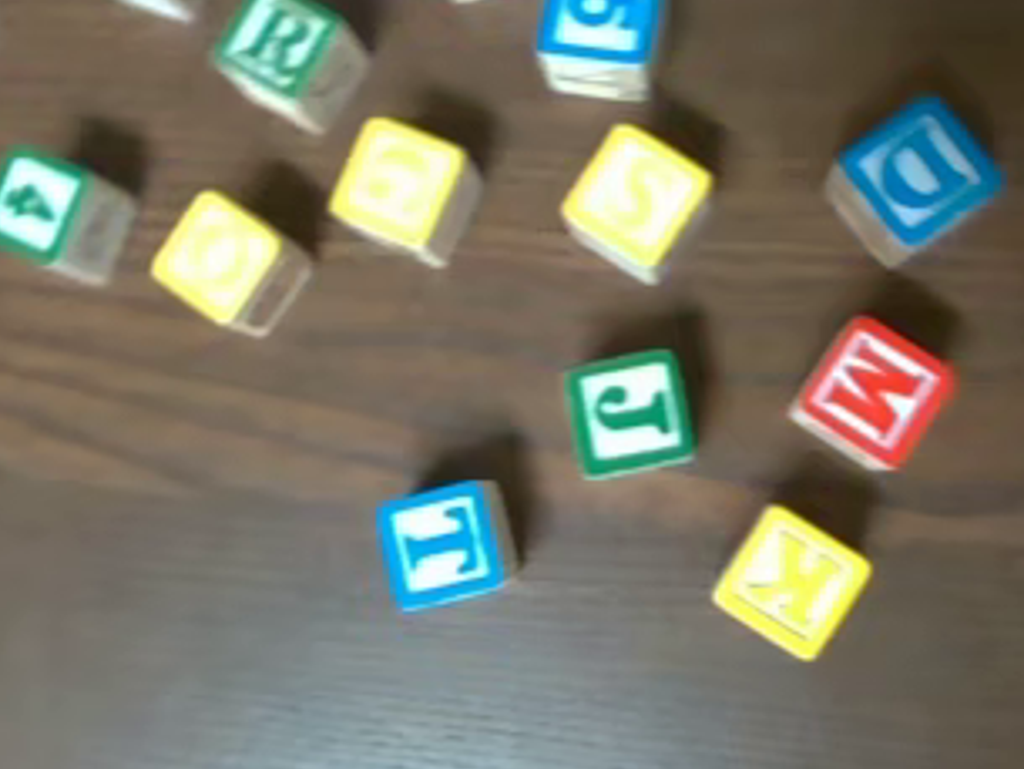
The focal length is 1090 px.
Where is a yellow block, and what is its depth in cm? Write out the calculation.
Location: (797, 575)
Endpoints: (739, 548), (843, 617)
Apparent size = sqrt((843 - 739)^2 + (617 - 548)^2) = 125 px
True size: about 3.1 cm
Distance = focal length * true size / apparent size = 1090 * 3.1 / 125 = 27.0 cm
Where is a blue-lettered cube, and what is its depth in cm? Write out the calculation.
Location: (438, 525)
Endpoints: (386, 560), (510, 527)
Apparent size = sqrt((510 - 386)^2 + (560 - 527)^2) = 128 px
True size: about 3.5 cm
Distance = focal length * true size / apparent size = 1090 * 3.5 / 128 = 29.8 cm
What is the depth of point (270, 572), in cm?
33.8
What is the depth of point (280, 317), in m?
0.339
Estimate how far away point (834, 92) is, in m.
0.316
